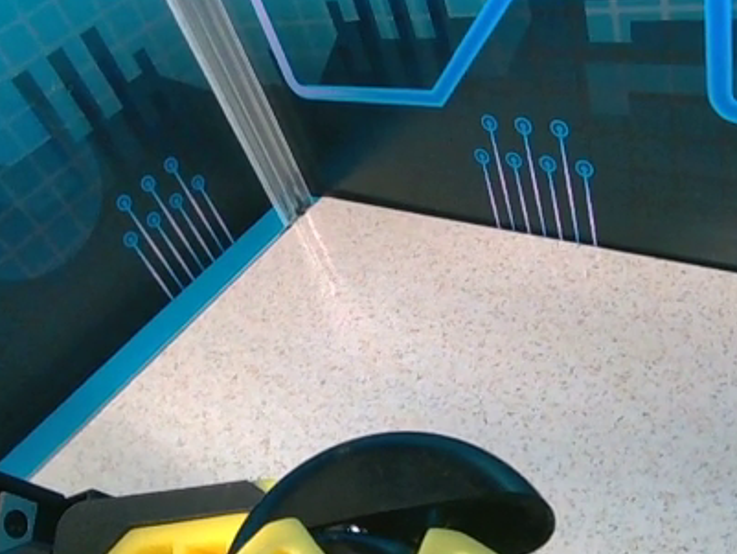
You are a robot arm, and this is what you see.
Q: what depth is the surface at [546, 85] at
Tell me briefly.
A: About 0.619 metres from the camera.
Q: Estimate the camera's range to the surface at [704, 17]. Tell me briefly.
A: About 0.499 metres from the camera.
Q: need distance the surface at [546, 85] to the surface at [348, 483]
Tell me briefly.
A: About 0.574 metres.
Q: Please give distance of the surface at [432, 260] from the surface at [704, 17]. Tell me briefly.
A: It's about 0.350 metres.
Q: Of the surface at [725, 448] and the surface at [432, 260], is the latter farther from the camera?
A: Yep
